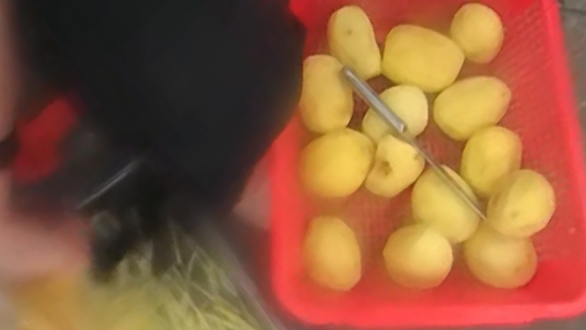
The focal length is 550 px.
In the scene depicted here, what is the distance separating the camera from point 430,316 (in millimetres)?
532

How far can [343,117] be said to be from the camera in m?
0.621

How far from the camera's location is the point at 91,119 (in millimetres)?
675

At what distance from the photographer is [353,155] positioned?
615 mm

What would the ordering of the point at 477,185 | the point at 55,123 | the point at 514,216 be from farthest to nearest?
the point at 55,123, the point at 477,185, the point at 514,216

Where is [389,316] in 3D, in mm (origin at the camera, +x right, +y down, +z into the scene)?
(95, 150, 550)

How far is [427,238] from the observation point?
0.566 m

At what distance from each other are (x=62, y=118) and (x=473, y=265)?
506mm

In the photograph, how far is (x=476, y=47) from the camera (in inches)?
23.56

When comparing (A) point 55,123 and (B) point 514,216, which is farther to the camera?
(A) point 55,123

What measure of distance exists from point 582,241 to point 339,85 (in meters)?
0.290

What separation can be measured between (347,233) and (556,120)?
23.9 centimetres

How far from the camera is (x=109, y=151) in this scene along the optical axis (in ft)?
2.173

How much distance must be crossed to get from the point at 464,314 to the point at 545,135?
0.203 meters

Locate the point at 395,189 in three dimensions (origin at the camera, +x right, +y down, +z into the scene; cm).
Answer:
(11.1, 2.6, 60.4)

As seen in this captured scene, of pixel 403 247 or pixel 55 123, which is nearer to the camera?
pixel 403 247

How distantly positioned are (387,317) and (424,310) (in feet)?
0.122

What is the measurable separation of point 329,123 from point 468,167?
15.7 centimetres

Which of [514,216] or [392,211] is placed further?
[392,211]

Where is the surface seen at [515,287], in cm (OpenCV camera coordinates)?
(23.0, 12.6, 57.3)

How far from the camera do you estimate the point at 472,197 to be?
23.07 inches

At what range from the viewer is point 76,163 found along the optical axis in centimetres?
66.5

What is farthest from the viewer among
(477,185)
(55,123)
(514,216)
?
(55,123)
